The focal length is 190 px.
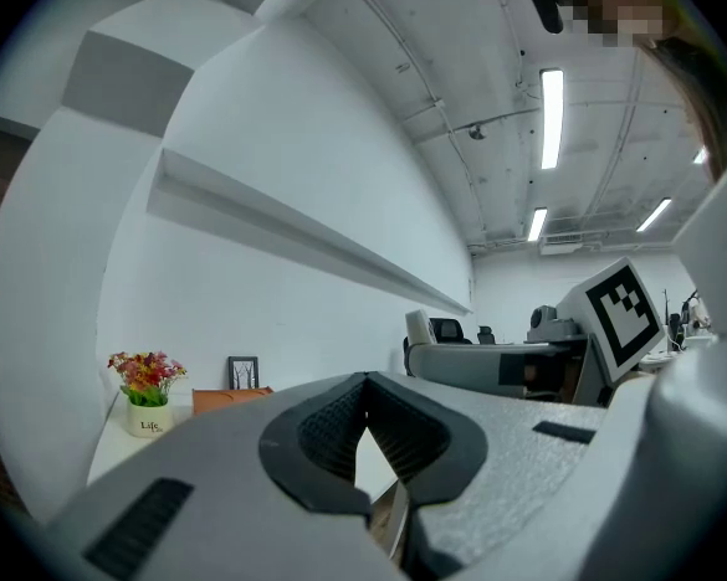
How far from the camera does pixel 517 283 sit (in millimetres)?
3893

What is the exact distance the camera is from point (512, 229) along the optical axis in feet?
10.967

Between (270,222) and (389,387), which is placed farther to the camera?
(270,222)

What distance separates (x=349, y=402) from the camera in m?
0.090

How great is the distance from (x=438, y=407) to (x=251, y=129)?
88.0 centimetres

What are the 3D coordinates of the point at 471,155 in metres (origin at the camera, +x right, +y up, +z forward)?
(1.450, 1.781, 1.953)

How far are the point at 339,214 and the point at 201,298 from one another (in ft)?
2.228

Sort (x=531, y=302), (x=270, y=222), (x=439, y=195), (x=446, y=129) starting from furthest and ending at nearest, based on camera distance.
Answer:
(x=531, y=302), (x=439, y=195), (x=446, y=129), (x=270, y=222)

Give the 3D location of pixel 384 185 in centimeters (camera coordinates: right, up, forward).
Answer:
(15.0, 73.8, 120.2)

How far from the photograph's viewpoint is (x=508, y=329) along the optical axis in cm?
386.6

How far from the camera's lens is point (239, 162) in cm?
47.6

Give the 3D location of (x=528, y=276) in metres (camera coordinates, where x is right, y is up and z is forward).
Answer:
(4.072, 0.311, 3.754)

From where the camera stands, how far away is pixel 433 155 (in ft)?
6.467

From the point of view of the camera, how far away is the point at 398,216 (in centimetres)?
133.0

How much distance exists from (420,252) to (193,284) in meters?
1.610

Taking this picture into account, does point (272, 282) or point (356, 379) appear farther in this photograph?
point (272, 282)

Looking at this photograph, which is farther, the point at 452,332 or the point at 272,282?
the point at 452,332

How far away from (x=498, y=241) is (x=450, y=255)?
228.8 centimetres

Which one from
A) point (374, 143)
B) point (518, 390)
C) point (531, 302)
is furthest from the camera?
point (531, 302)

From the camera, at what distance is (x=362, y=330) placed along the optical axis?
1.191m

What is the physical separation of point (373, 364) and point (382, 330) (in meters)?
0.249

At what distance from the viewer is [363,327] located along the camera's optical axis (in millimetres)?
1205
